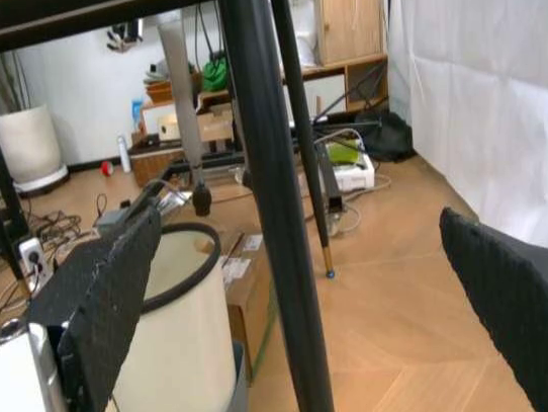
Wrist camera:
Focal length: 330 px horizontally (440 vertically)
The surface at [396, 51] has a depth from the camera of 2.01 metres.
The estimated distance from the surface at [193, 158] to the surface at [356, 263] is 0.68 metres.
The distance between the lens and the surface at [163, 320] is 0.42 metres.
